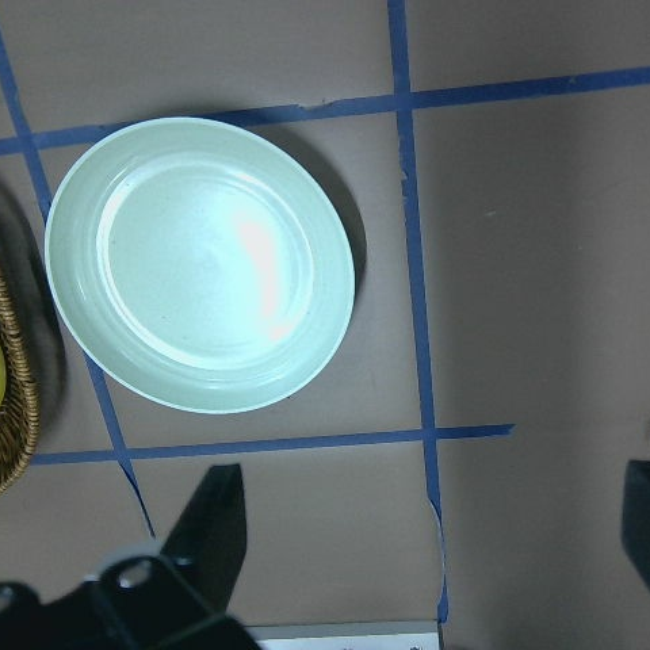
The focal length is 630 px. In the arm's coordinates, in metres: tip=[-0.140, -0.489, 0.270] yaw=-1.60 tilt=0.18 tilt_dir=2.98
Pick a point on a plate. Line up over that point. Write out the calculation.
Plate: at (201, 257)
Going straight down, the gripper lands at: (422, 226)
Gap right in the image ≈ -0.145 m
Gap up in the image ≈ -0.016 m
Image right, in the arm's axes = (cos(yaw), sin(yaw)) = (cos(-1.60), sin(-1.60)) = (-0.029, -1.000)
Image up, in the arm's axes = (-sin(yaw), cos(yaw)) = (1.000, -0.029)
Move = gap right * image right + gap up * image up = -0.145 * (-0.029, -1.000) + (-0.016) * (1.000, -0.029) = (-0.012, 0.145) m
New position = tip + move = (-0.140, -0.489) + (-0.012, 0.145) = (-0.152, -0.344) m
Distance to move = sqrt((-0.012)^2 + 0.145^2) = 0.145 m
Lined up to begin with (within 0.02 m)? 0.145 >= 0.02, so no
